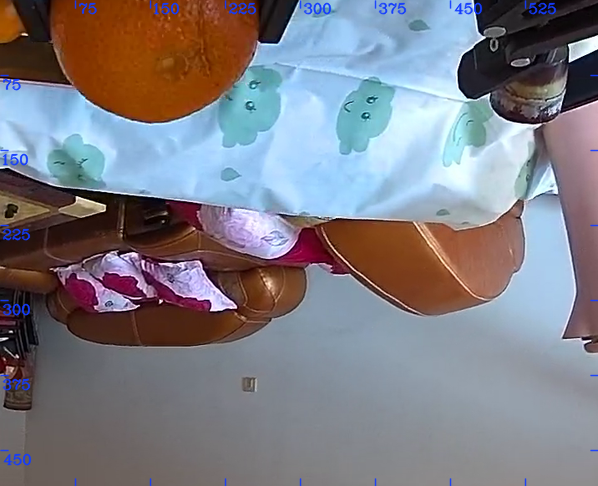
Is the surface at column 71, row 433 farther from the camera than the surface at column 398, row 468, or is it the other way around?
The surface at column 71, row 433.
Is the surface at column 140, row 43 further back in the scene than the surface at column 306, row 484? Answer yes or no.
No.
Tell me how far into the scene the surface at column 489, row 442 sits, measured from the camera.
~2.24 m.
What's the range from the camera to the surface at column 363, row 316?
~2.71 m.
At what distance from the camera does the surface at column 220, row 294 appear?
~2.62 m.
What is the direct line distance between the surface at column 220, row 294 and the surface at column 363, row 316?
~0.76 m.
